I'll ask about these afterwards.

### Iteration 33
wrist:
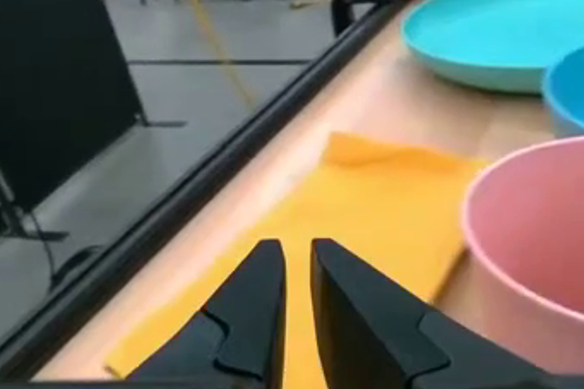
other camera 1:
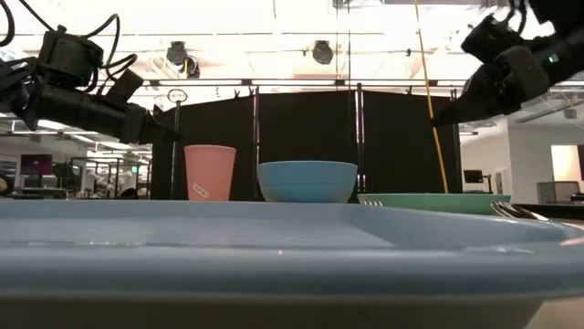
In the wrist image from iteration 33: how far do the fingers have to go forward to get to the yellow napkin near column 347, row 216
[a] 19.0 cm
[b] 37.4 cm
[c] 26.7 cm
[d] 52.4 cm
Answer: [a] 19.0 cm

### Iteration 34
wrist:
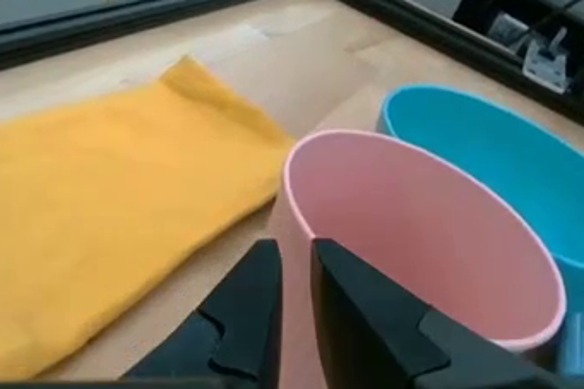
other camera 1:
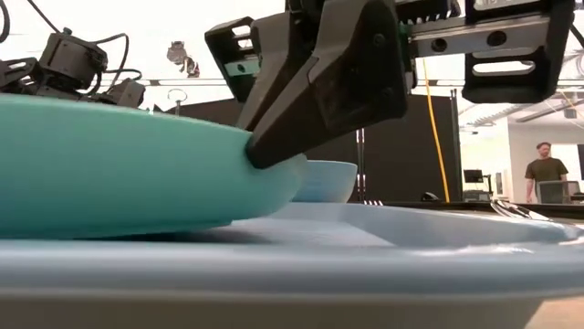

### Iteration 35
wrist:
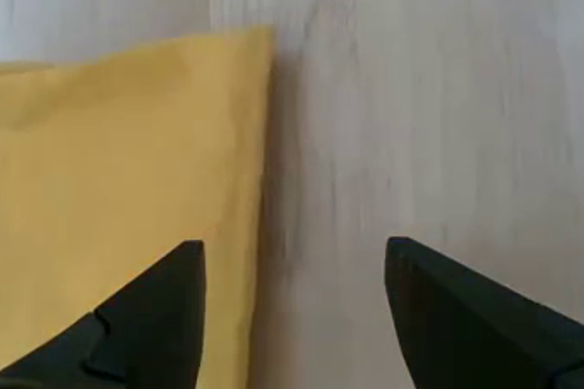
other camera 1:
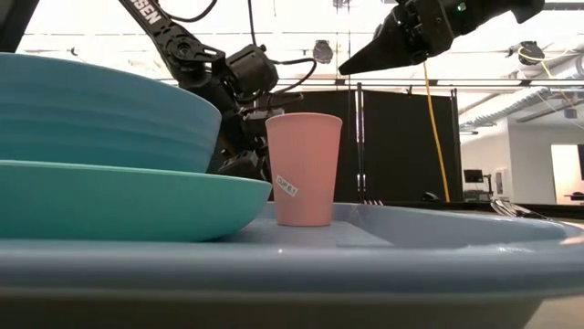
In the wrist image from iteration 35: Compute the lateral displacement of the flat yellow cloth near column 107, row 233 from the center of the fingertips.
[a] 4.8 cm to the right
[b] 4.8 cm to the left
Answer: [b] 4.8 cm to the left
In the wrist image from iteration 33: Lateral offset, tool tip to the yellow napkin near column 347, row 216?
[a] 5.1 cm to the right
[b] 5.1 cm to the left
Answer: [a] 5.1 cm to the right
